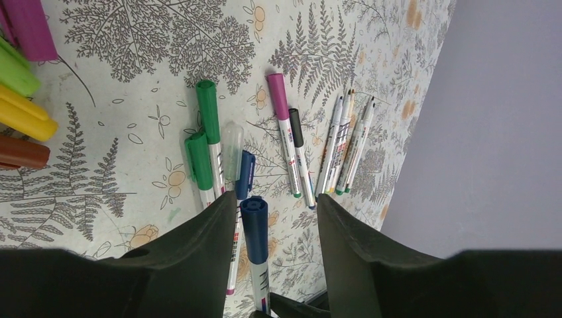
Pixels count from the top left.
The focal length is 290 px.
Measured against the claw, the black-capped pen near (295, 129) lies right.
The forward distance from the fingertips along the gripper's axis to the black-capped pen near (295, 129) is 4 inches.
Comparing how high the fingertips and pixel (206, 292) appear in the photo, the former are higher.
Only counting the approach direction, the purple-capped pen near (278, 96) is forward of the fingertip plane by 4 inches.
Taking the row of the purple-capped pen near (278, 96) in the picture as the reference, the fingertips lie below it.
